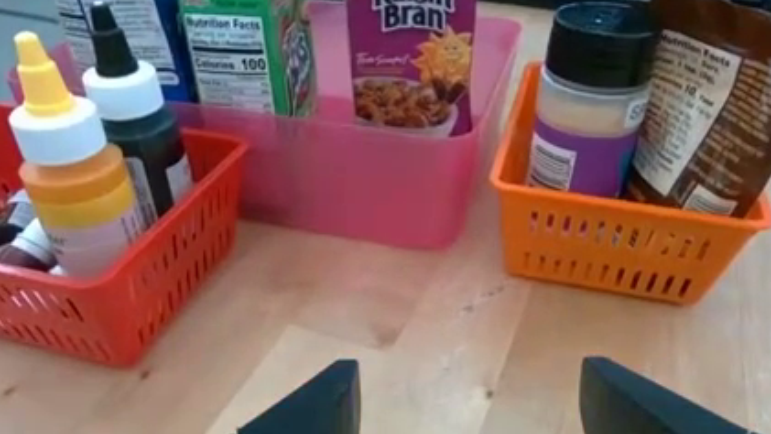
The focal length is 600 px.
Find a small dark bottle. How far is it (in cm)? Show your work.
Position in the image: (123, 88)
Edges: (90, 15), (176, 201)
Size in the image = sqrt((176 - 90)^2 + (201 - 15)^2) = 205 px
Actual size: about 7.8 cm
Distance = focal length * actual size / size in the image = 600 * 7.8 / 205 = 22.8 cm
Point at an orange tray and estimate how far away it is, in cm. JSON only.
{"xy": [612, 244], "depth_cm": 26.0}
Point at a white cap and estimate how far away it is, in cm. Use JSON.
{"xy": [59, 140], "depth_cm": 20.1}
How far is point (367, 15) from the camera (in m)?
0.338
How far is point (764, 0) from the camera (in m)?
0.605
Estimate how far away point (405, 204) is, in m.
0.292
